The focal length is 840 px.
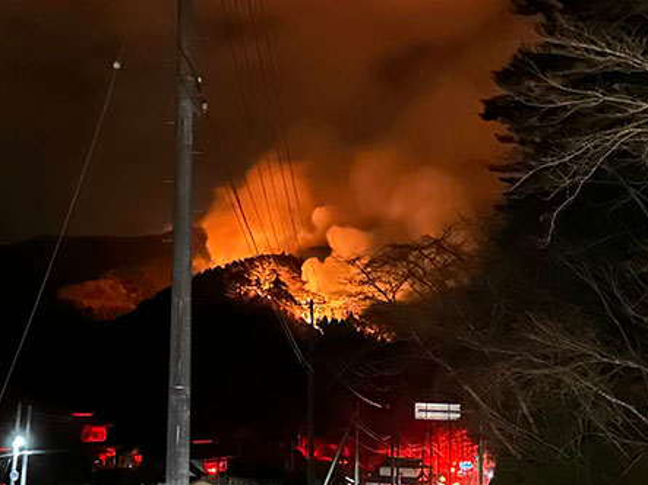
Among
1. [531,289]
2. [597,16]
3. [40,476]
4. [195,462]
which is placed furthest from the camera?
[195,462]

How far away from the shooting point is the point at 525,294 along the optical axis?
26457 millimetres

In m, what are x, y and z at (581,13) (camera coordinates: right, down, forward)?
(5.08, -4.52, 16.74)

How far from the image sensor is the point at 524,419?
31172 mm

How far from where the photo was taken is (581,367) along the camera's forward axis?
20821 mm

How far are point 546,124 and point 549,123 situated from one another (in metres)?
0.57

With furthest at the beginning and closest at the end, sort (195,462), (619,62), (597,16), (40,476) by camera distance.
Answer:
1. (195,462)
2. (40,476)
3. (597,16)
4. (619,62)

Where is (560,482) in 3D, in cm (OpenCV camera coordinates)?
(756, 768, 2679)

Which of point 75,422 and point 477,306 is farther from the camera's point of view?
point 75,422

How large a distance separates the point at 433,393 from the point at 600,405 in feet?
71.8

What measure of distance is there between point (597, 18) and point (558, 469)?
1660 centimetres

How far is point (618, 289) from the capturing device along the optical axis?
67.9 feet

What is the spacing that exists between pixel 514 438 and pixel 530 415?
14.6 feet

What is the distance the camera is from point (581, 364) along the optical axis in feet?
65.2

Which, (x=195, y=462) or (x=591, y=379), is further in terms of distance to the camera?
(x=195, y=462)

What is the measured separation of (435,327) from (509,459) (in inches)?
384

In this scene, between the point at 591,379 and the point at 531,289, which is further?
the point at 531,289

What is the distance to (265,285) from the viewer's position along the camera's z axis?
68741 millimetres

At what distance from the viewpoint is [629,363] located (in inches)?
723

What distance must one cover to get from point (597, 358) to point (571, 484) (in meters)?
8.60

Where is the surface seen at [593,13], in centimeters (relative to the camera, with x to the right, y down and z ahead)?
(499, -424, 1572)

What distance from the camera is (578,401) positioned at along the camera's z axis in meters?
23.1

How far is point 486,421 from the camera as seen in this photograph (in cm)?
3413
